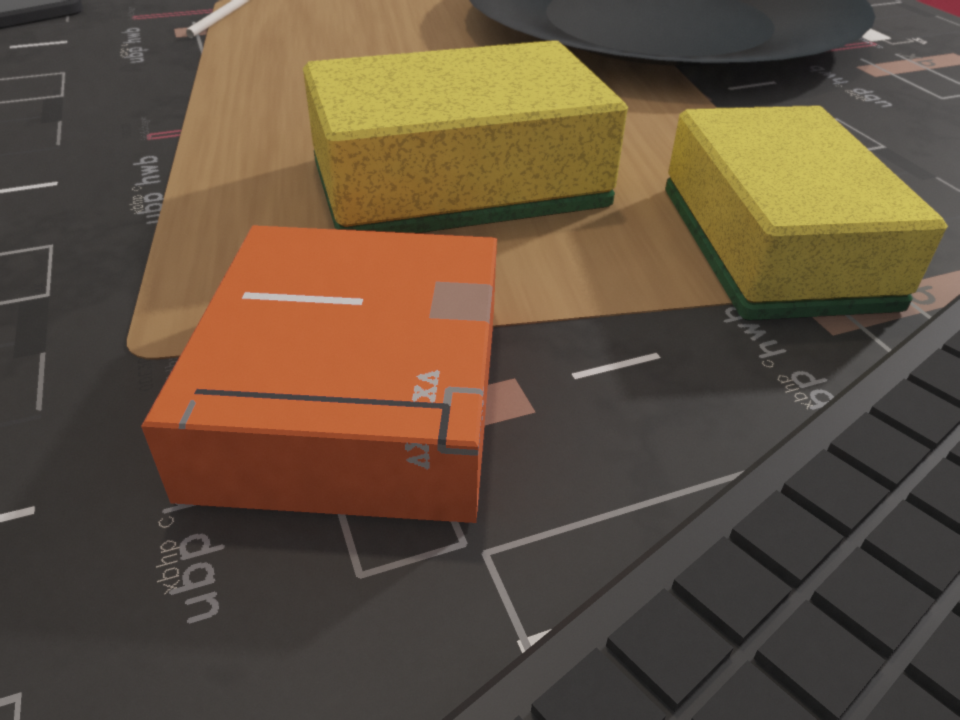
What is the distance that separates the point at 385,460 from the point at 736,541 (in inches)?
2.97

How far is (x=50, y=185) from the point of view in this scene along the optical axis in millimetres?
297

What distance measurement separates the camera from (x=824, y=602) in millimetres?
148

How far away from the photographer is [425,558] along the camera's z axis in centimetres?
17.2

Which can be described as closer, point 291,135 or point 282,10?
point 291,135

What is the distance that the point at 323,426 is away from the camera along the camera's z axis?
16.4 centimetres

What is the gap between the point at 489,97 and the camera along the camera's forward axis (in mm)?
267

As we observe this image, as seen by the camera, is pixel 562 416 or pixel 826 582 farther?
pixel 562 416

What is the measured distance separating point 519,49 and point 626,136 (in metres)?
0.065

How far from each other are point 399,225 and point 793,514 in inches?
6.41

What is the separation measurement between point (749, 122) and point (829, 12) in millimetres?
224

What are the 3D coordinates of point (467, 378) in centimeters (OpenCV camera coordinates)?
(-0.3, 0.4, 17.6)

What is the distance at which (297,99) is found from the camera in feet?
1.187

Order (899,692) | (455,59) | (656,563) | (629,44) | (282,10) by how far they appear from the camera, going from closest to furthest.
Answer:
(899,692) → (656,563) → (455,59) → (629,44) → (282,10)

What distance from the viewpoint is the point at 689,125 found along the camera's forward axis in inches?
10.74

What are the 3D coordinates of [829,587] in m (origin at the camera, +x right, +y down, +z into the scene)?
(0.068, 0.044, 0.149)

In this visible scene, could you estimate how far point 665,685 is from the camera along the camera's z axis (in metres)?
0.134
